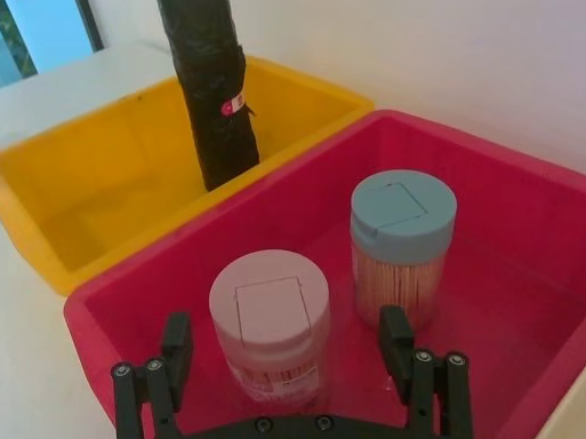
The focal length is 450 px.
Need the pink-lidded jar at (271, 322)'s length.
6.6cm
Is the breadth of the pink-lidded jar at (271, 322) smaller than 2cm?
no
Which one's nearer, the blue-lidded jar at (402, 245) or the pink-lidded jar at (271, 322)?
the pink-lidded jar
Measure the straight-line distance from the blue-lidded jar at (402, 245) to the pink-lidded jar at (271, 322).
7.3cm
